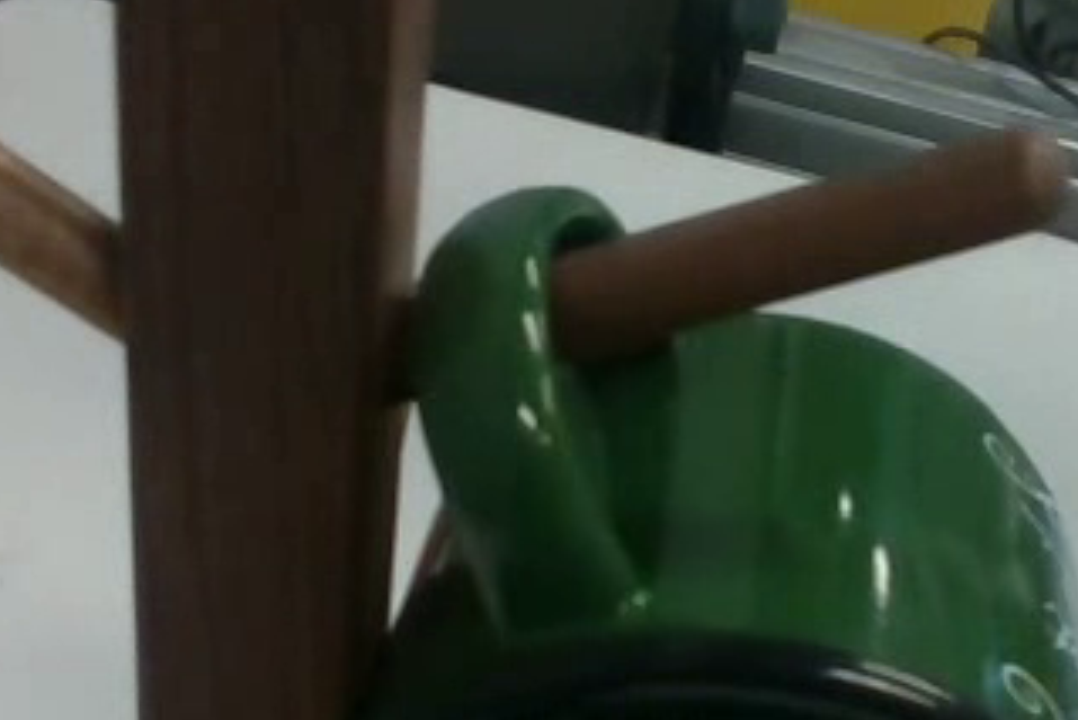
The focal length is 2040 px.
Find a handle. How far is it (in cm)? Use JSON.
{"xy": [511, 430], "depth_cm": 15.9}
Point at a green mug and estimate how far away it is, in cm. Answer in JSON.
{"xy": [735, 681], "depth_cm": 15.9}
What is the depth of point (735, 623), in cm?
16.2
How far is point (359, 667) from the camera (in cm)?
18.4
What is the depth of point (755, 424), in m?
0.183
